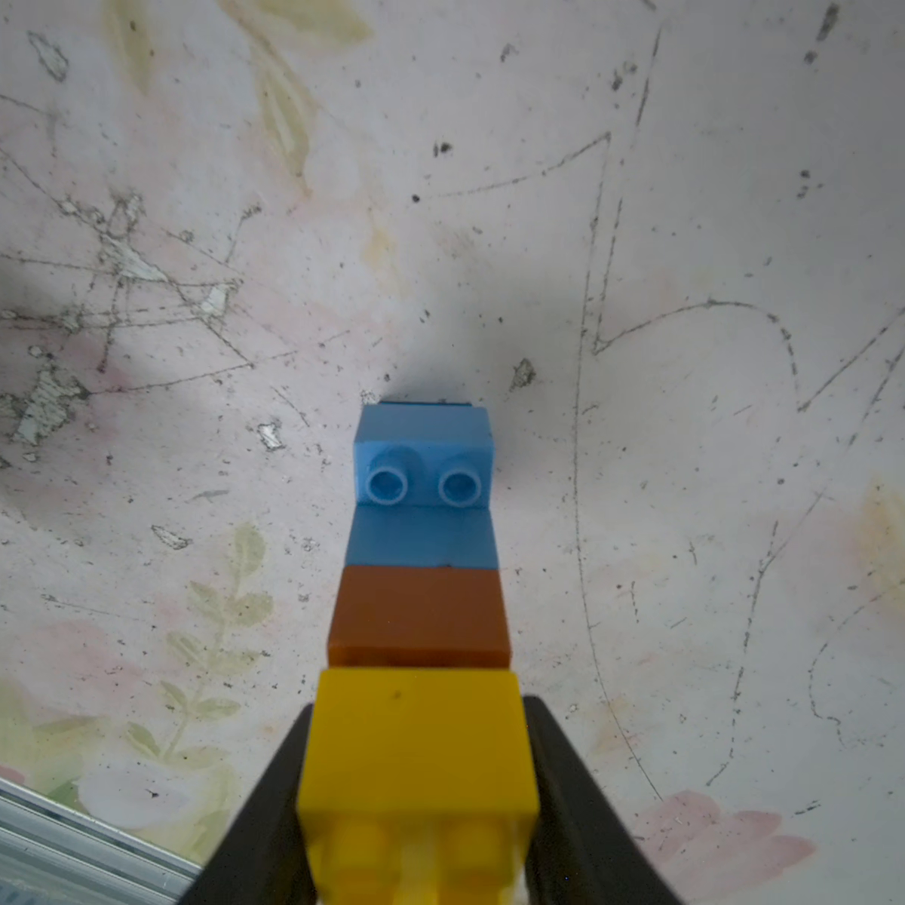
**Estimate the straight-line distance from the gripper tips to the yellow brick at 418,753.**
Approximately 2.3 centimetres.

